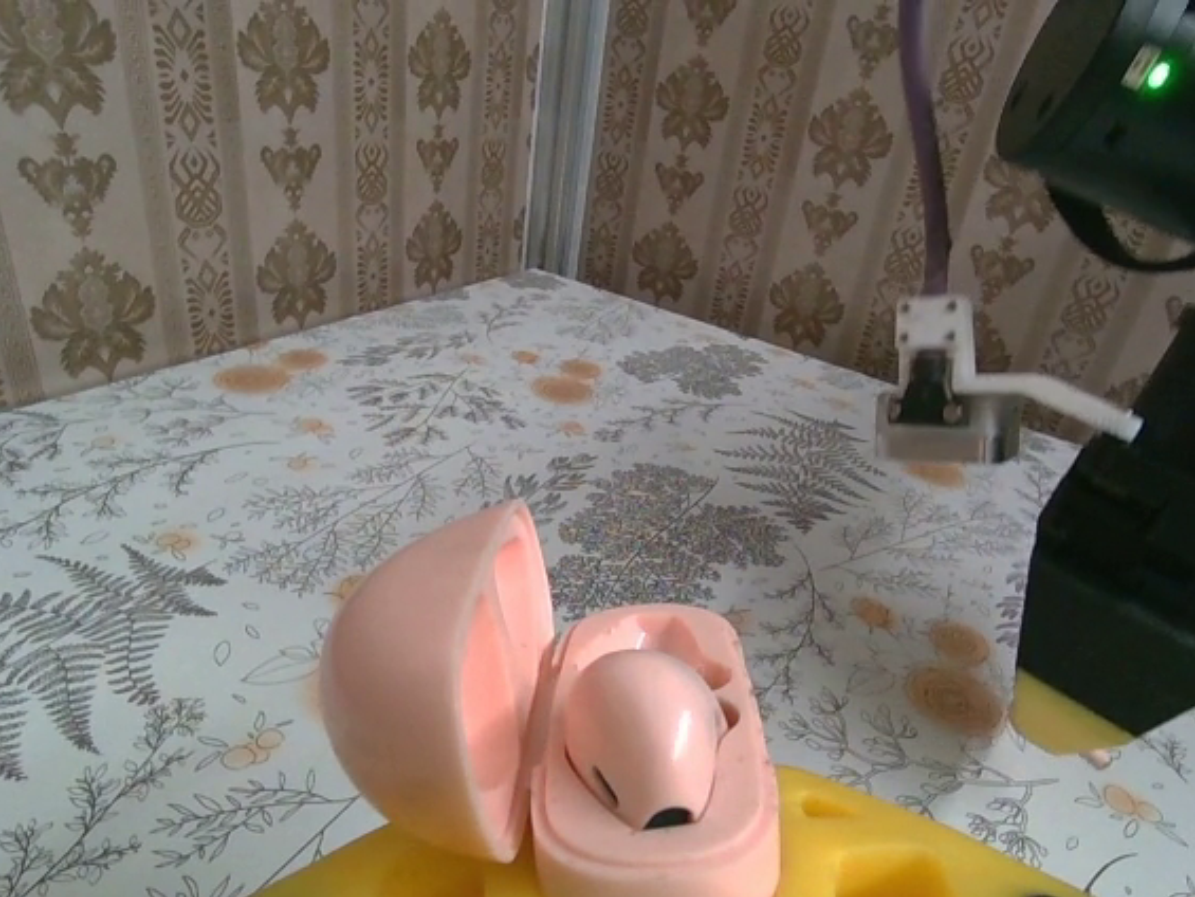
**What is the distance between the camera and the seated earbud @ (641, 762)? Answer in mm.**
I'd say 62 mm.

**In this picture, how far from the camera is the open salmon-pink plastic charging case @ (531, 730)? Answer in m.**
It's roughly 0.07 m from the lens.

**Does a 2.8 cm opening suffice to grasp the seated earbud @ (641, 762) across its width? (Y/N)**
Y

